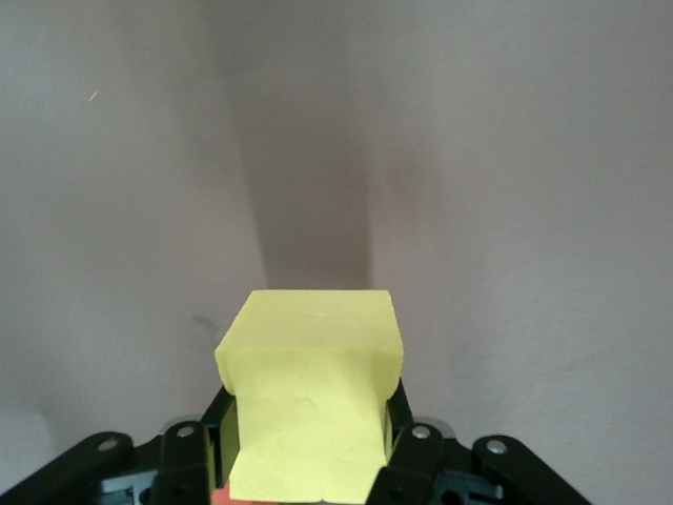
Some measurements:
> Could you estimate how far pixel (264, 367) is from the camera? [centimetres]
The depth is 13.5 centimetres.
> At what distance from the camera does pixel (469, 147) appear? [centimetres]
About 21.8 centimetres.
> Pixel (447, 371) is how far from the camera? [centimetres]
Approximately 25.3 centimetres.
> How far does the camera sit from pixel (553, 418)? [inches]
Looks like 9.6 inches.
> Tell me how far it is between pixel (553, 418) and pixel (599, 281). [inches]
They're about 3.5 inches apart.
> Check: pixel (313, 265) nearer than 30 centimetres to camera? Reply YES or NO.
YES
